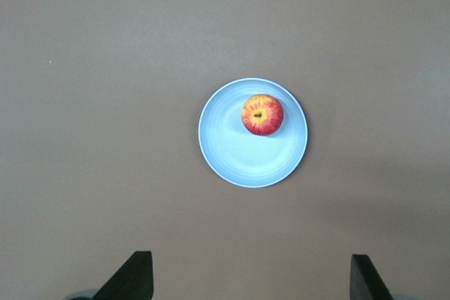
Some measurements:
<question>Let's figure out how wide the apple @ 262,112 is.</question>
<answer>7.0 centimeters</answer>
<question>Measure the width of the pale blue plate from the image.</question>
<answer>19.9 centimeters</answer>
